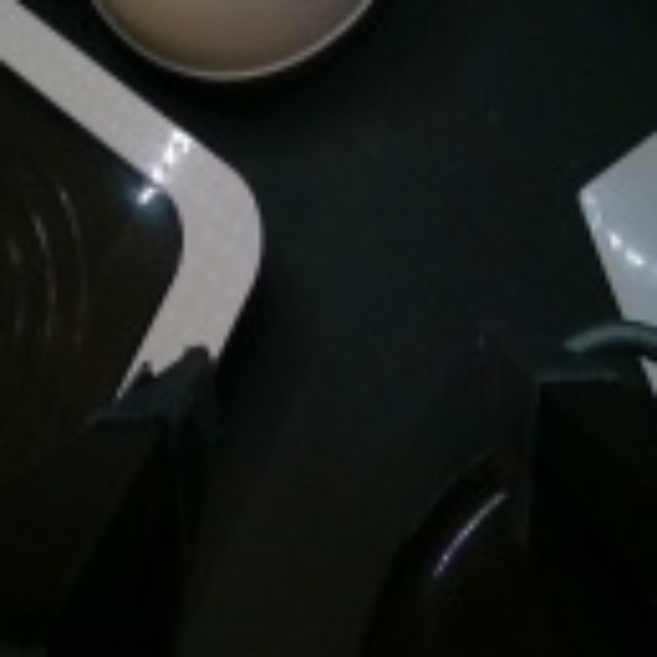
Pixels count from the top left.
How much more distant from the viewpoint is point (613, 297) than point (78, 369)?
By about 34 mm.

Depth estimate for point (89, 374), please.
I'd say 218 mm.

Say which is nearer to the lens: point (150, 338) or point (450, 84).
I'd say point (150, 338).

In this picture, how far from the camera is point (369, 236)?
It's about 265 mm away.

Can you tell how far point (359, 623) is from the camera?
245 mm.

